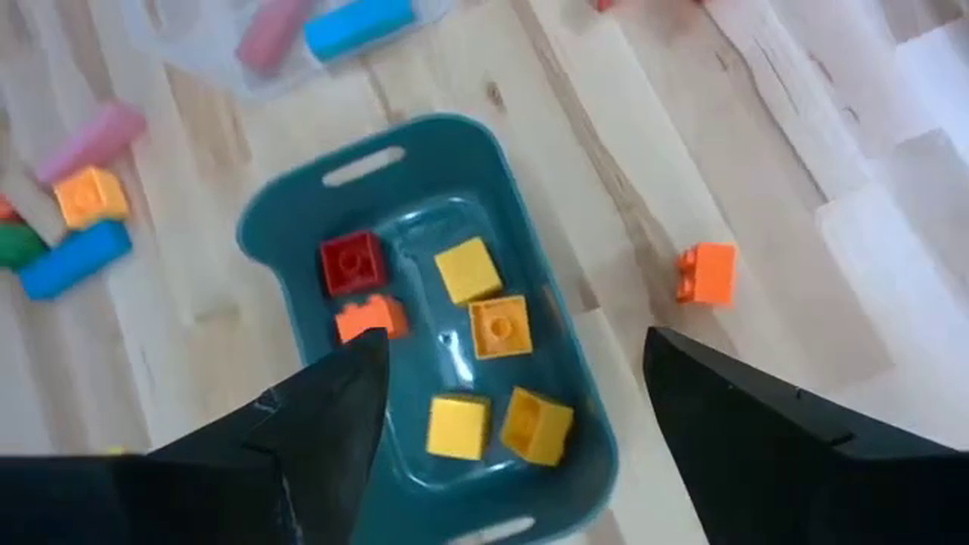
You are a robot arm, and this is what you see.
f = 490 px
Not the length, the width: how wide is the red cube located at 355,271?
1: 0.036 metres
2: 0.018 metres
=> 1
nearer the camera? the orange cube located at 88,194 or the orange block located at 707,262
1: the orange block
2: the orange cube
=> 1
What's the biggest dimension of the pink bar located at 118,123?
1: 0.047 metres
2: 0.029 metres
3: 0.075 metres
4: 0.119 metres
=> 3
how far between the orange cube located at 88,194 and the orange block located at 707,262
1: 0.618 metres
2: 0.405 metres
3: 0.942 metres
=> 2
